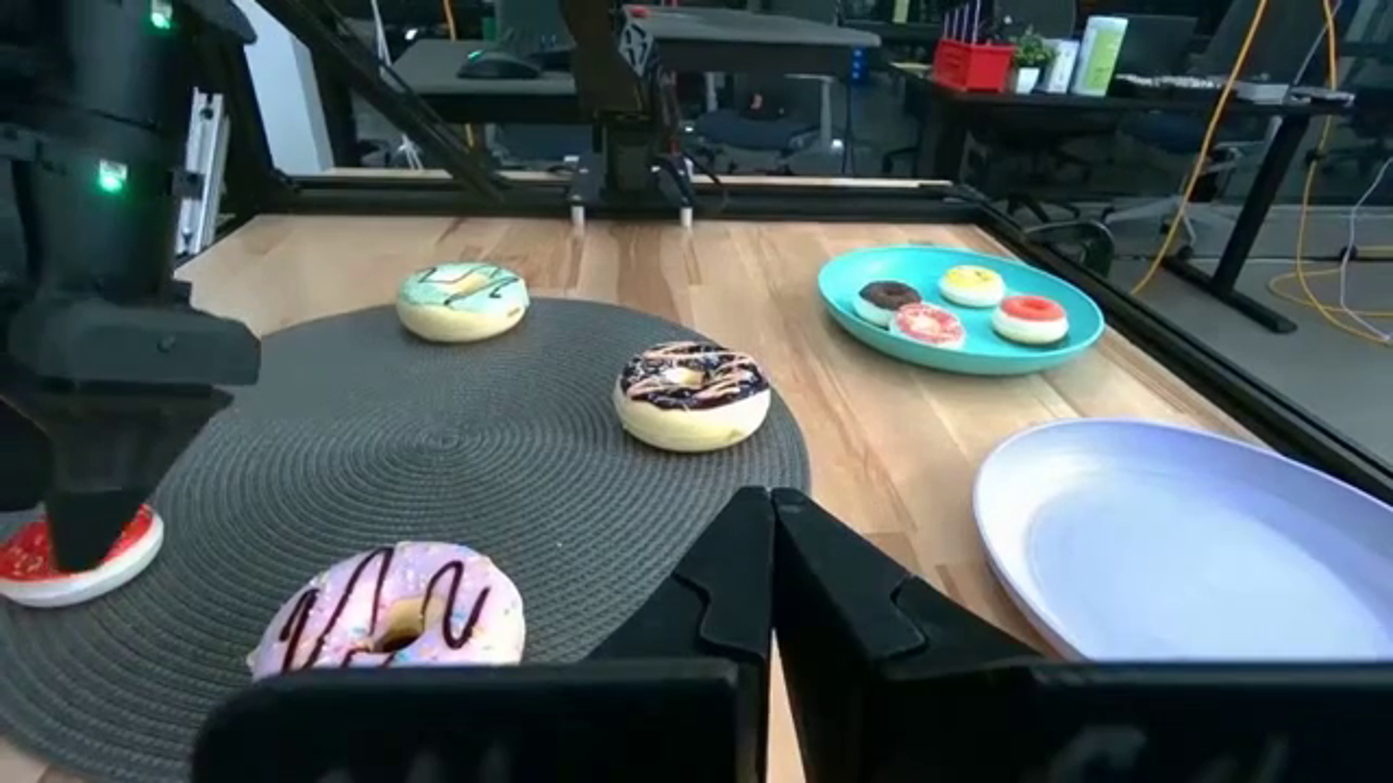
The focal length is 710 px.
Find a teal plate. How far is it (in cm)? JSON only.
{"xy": [910, 264], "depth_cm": 59.7}
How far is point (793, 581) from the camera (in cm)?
8.3
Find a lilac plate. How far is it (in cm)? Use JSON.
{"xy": [1187, 551], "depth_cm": 32.2}
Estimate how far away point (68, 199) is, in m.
0.23
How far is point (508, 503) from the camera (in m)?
0.34
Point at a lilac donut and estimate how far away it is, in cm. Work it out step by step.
Location: (414, 605)
Endpoints: (276, 614), (522, 599)
Size in the image = sqrt((522 - 276)**2 + (614 - 599)**2) = 246 px
Real size ~ 8.1 cm
Depth = focal length * real size / size in the image = 710 * 8.1 / 246 = 23.4 cm
